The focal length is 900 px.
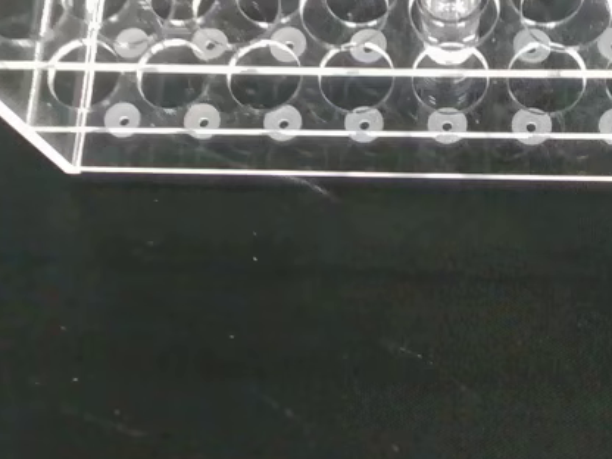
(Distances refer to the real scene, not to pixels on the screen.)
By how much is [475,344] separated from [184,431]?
0.269 feet

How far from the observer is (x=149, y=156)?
267 mm

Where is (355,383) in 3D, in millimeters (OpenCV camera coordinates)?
(13, 42, 243)

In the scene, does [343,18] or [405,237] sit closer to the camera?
[343,18]

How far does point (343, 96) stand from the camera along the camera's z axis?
0.819 ft

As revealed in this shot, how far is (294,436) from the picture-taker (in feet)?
0.79

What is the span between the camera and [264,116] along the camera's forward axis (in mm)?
255

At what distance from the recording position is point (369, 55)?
0.22m

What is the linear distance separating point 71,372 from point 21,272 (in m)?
0.03

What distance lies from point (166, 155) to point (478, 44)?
0.10m

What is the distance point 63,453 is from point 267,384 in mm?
57

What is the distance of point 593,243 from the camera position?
0.24 m

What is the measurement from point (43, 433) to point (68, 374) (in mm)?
17

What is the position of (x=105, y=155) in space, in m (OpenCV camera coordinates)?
(-0.059, -0.022, 0.268)

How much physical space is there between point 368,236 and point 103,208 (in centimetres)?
7.8

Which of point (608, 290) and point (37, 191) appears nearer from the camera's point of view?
point (608, 290)

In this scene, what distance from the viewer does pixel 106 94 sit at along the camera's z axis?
0.25 meters

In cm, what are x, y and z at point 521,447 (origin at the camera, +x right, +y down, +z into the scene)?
(5.6, 5.7, 23.3)

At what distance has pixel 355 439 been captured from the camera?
23.9 centimetres

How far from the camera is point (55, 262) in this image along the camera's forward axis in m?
0.26
